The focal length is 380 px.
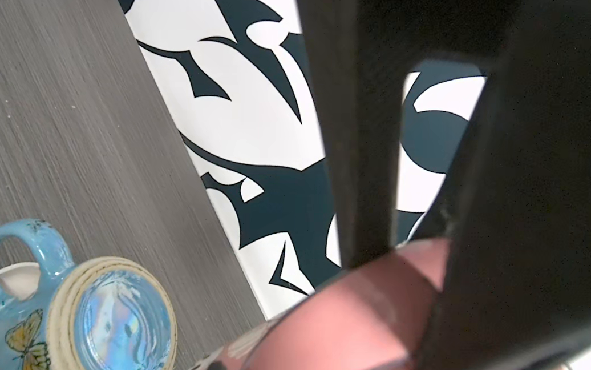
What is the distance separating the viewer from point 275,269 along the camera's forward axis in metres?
0.567

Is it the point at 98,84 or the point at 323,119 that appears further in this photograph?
the point at 98,84

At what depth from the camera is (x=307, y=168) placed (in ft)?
1.751

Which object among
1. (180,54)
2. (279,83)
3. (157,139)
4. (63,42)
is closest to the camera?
(63,42)

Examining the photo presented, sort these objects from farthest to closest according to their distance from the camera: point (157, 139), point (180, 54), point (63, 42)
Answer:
1. point (180, 54)
2. point (157, 139)
3. point (63, 42)

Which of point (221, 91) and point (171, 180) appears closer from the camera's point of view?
point (171, 180)

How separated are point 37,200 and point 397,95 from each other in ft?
1.159

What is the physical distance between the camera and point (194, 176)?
52.9 centimetres

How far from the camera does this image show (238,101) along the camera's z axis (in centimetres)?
55.2

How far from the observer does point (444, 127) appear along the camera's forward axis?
0.471m

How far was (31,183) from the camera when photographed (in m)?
0.321

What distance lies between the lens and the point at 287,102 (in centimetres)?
53.0

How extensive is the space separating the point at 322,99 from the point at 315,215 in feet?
1.571

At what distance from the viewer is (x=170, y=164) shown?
0.495m

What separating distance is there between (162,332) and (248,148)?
0.352 meters

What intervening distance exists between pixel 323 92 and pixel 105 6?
566mm

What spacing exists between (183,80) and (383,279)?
55.8cm

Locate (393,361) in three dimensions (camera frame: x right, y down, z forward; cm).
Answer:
(1.6, 2.7, 6.4)

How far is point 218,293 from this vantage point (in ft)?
1.552

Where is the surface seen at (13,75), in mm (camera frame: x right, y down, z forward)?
(-268, -98, 349)

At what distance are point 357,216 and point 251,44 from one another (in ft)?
1.650

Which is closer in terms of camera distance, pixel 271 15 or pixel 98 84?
pixel 98 84

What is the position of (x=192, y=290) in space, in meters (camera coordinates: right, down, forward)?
(-0.121, 0.114, 0.435)
